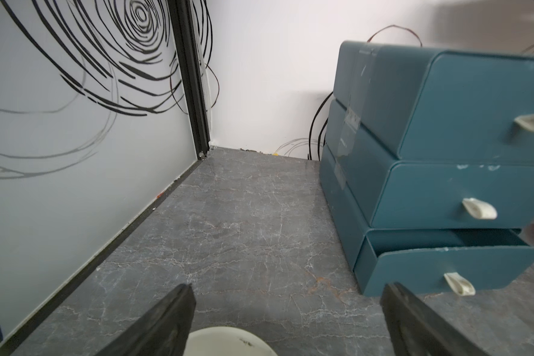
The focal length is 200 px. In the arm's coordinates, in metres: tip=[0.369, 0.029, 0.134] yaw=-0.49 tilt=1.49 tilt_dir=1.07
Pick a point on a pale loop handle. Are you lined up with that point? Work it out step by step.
Pale loop handle: at (479, 208)
Going straight down, the gripper lands: below the picture
Offset right in the picture ~ 0.174 m
Offset up in the picture ~ 0.086 m
Picture right, in the arm's axes = (cos(yaw), sin(yaw)) = (cos(-0.49), sin(-0.49)) = (0.882, -0.471)
Picture up, in the arm's axes = (-sin(yaw), cos(yaw)) = (0.471, 0.882)
Move = offset right * picture right + offset up * picture up = 0.174 * (0.882, -0.471) + 0.086 * (0.471, 0.882) = (0.194, -0.006) m
Goal = tip + move = (0.369, 0.029) + (0.194, -0.006) = (0.563, 0.023) m
Distance to move = sqrt(0.194**2 + (-0.006)**2) = 0.194 m
Lined up (within 0.02 m)? 0.194 >= 0.02, so no
